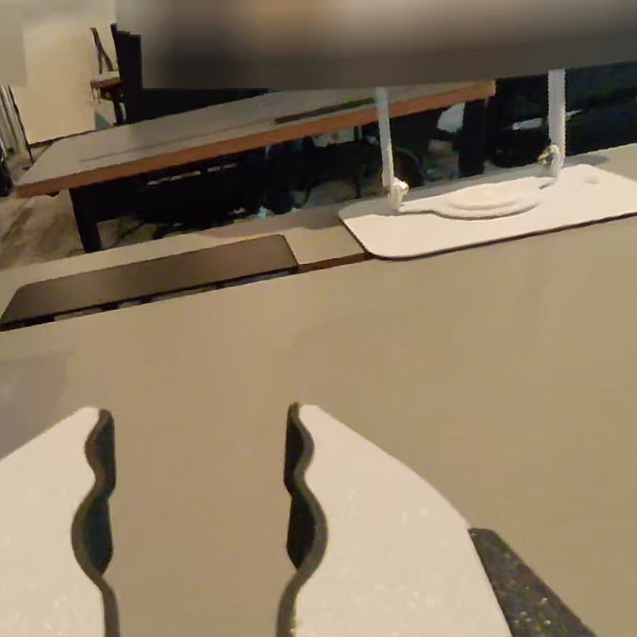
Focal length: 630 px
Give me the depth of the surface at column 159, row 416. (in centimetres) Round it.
34 centimetres
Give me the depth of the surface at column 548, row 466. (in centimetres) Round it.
28 centimetres
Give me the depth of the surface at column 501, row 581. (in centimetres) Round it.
9 centimetres
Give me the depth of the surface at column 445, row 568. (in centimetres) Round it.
9 centimetres
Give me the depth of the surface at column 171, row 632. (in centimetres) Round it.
20 centimetres
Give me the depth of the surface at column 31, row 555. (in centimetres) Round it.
8 centimetres
